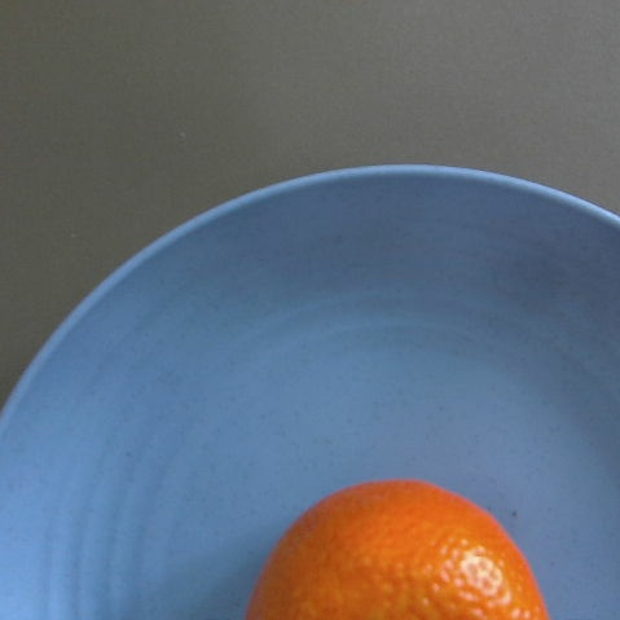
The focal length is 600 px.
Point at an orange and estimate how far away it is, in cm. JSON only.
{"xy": [386, 550], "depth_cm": 12.8}
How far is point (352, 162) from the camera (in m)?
0.189
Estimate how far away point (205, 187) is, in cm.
19.0
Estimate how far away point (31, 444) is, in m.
0.155
